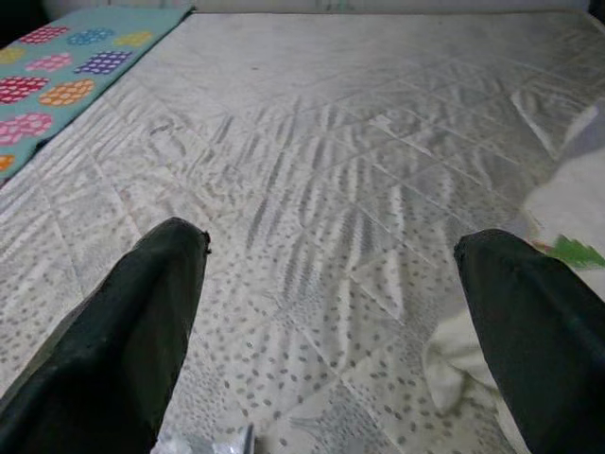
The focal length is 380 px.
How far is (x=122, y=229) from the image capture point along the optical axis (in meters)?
0.571

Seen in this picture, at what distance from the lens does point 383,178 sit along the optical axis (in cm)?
61.6

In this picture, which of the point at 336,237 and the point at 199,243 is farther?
the point at 336,237

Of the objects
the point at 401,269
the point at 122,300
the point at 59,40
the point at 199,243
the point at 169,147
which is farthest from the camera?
the point at 59,40

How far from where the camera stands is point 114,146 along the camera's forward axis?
0.731m

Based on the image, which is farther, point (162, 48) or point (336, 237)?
point (162, 48)

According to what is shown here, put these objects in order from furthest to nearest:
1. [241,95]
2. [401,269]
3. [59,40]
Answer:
[59,40] → [241,95] → [401,269]

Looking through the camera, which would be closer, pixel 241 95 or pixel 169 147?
pixel 169 147

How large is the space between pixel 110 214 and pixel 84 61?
0.645m

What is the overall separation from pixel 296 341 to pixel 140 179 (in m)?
0.410

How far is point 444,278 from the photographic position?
476 mm

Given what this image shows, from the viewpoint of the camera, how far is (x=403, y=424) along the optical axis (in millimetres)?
364

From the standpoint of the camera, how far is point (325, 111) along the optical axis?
2.524 ft

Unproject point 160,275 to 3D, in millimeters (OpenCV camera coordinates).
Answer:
(-27, 9, 72)

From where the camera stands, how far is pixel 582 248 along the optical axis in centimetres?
32.8

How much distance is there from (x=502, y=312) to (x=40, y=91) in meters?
1.109

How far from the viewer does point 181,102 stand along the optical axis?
830 mm

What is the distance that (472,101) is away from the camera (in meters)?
0.766

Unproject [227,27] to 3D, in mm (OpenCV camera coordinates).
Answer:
(-221, -579, 1124)

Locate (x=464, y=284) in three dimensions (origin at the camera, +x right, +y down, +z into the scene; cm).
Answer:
(4.3, 1.6, 10.3)

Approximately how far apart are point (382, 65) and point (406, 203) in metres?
0.470

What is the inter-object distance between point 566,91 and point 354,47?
485 mm

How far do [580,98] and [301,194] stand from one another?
0.607 meters
